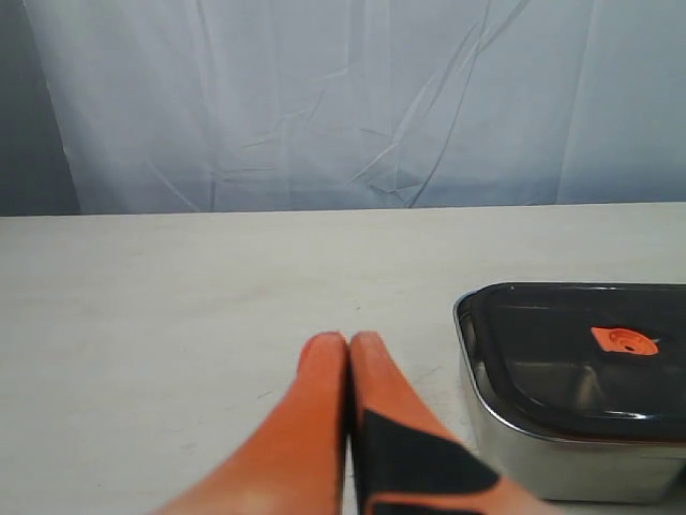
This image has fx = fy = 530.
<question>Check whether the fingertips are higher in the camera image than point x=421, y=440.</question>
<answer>Yes.</answer>
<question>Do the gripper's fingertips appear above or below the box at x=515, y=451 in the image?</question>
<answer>Above.</answer>
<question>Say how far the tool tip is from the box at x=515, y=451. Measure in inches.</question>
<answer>9.1 inches.</answer>
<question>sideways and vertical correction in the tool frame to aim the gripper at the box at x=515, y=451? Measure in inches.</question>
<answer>Right 3.9 inches, down 6.0 inches.</answer>
